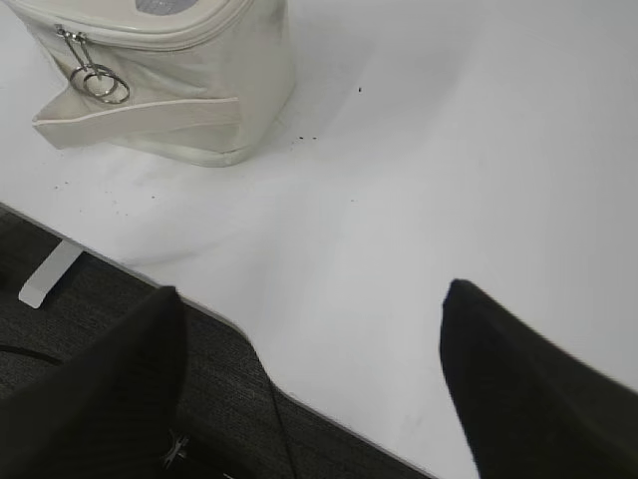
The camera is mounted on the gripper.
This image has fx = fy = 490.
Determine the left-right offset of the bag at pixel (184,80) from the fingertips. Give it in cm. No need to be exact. left 8 centimeters
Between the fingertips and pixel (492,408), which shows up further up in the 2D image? the fingertips
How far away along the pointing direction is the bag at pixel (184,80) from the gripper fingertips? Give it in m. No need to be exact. 0.23 meters
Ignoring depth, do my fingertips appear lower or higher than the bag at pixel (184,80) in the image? lower
